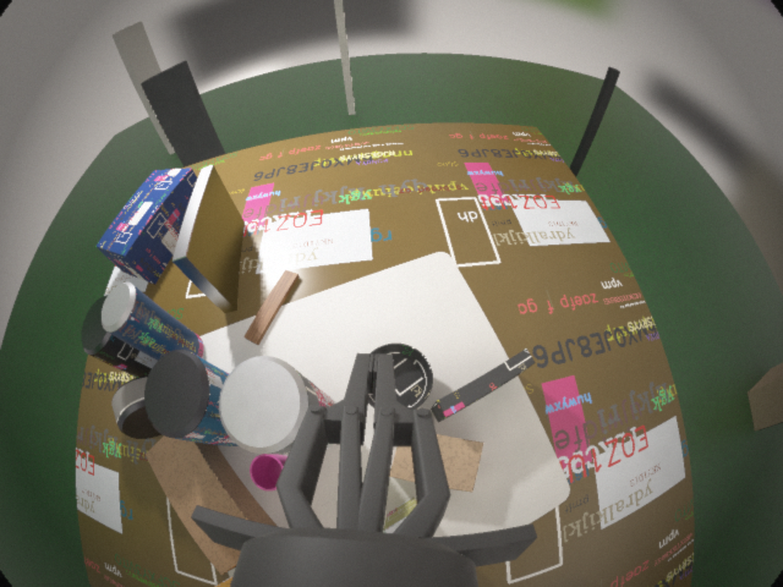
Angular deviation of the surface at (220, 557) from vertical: 90 degrees
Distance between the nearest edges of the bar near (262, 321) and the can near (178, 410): 1.8 inches
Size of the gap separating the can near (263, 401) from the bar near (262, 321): 2.9 inches
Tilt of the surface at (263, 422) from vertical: 90 degrees
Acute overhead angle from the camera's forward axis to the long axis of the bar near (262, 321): 26 degrees
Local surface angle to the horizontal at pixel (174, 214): 90 degrees
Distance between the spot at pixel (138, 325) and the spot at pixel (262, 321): 5.7 inches
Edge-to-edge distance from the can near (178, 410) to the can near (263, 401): 0.7 inches
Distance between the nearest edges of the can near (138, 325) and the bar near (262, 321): 2.3 inches
